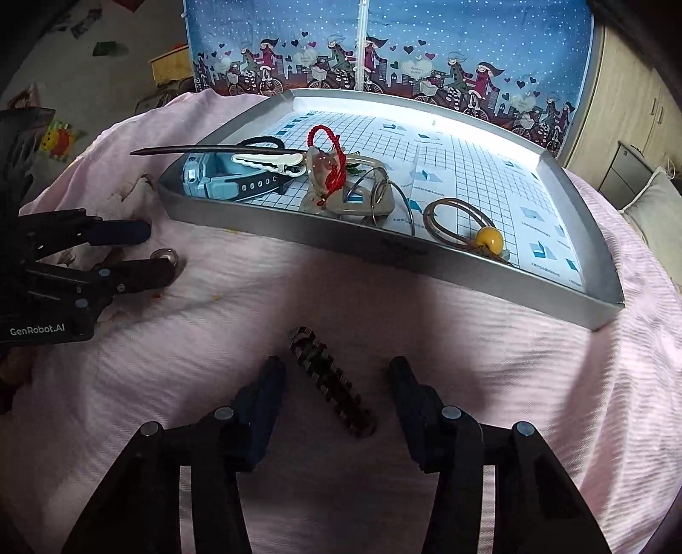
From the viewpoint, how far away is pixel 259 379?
0.309 feet

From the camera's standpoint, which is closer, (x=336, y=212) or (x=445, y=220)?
(x=336, y=212)

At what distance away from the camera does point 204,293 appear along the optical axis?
0.443 feet

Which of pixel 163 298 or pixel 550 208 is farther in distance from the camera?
pixel 550 208

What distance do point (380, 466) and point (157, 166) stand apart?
30.5 cm

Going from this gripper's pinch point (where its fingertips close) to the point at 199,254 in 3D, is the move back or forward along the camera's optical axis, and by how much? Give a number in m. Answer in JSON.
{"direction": "forward", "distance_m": 0.023}

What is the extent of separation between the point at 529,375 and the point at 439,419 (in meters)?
0.08

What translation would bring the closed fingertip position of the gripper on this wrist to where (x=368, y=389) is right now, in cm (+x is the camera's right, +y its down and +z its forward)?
(1.3, 0.3, -2.1)

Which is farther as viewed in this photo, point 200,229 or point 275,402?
point 200,229

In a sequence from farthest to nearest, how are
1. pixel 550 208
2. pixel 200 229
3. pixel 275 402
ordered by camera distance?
pixel 550 208 > pixel 200 229 > pixel 275 402

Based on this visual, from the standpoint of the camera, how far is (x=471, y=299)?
0.13 metres

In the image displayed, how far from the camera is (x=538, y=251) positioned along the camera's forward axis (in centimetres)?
15.4

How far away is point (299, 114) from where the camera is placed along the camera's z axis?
0.895 feet

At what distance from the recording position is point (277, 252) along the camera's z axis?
0.15 meters

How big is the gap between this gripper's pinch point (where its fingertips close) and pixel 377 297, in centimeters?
4.2

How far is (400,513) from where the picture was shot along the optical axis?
0.07 m

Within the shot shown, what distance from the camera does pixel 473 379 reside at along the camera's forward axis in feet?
0.36

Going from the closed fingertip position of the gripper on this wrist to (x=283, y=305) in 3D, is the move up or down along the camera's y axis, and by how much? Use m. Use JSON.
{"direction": "up", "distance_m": 0.032}

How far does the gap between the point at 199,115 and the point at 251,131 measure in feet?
0.47

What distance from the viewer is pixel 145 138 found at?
0.24m

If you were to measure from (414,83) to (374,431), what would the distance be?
0.92 metres

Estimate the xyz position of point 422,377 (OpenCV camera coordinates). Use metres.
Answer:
(0.038, 0.036, 0.110)

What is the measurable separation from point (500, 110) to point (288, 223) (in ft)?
2.96

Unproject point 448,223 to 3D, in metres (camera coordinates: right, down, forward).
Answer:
(0.076, -0.050, 0.162)

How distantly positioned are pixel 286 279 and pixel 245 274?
25mm

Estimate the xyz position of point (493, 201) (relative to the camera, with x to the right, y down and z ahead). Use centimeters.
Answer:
(13.1, -8.0, 18.1)

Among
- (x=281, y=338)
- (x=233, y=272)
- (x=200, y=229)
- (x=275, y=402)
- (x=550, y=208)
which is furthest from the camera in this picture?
(x=550, y=208)
